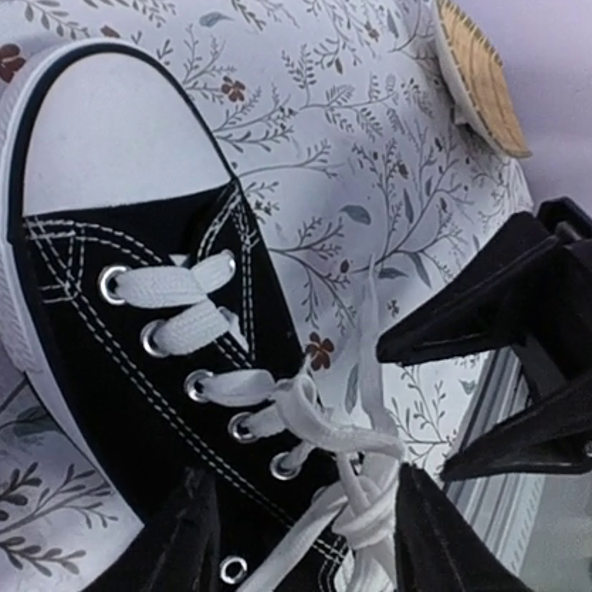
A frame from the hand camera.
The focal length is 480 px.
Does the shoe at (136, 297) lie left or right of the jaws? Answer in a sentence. With respect to the fingers, the shoe at (136, 297) is located on the left.
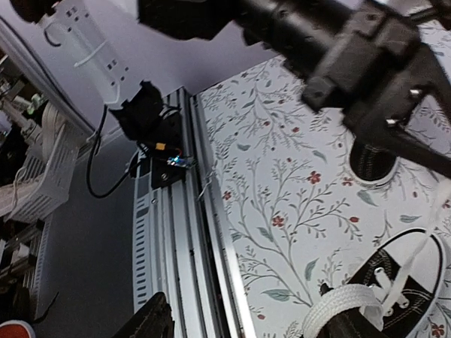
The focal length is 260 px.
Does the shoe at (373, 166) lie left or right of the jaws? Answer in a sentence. With respect to the fingers, the shoe at (373, 166) is located on the right.
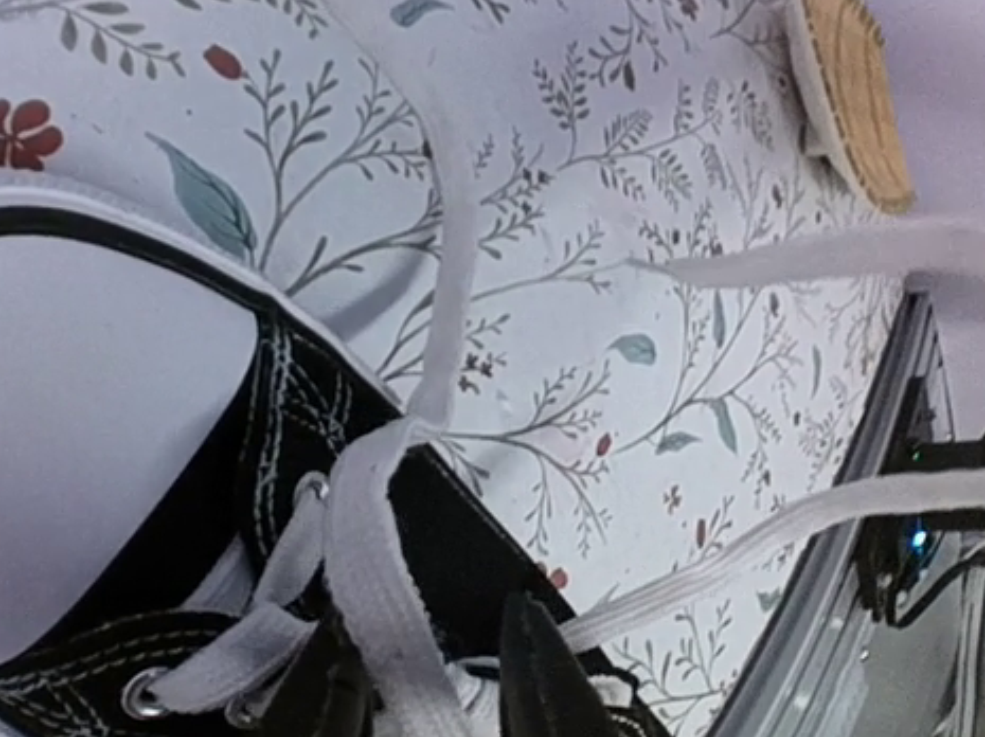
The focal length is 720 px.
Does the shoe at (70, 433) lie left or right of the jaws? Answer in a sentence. With respect to the fingers, the shoe at (70, 433) is located on the left.
